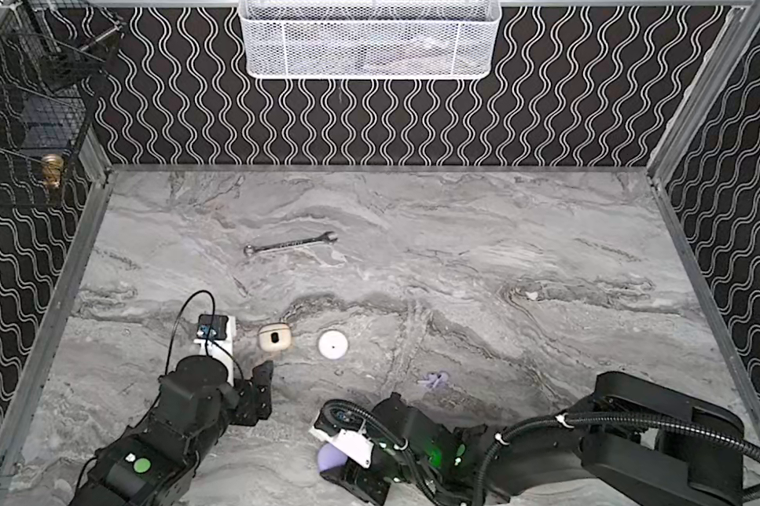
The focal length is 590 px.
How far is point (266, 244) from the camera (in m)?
1.105
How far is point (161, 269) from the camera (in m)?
1.075
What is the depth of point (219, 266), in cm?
107.8
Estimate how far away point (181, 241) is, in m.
1.116
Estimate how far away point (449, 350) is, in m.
0.973
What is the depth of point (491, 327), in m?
1.002
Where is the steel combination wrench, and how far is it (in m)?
(324, 234), 1.118 m
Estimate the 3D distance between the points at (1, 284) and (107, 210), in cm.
27.8
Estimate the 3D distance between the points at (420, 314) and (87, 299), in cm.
58.6
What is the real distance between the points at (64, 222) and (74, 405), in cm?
38.3
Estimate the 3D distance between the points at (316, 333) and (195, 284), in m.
0.243
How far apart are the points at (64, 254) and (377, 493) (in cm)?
75.7
